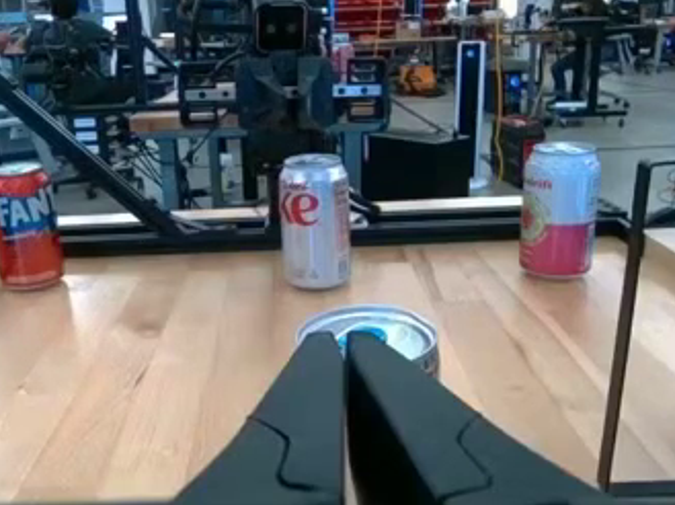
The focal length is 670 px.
[request] If the red Fanta can at (19, 193) were nudged slightly leftward in the image, would it get farther sideways from the white-and-red can at (563, 171)?
[reply] yes
[request] Is the red Fanta can at (19, 193) most distant from the right or left edge of the photo?
[reply] right
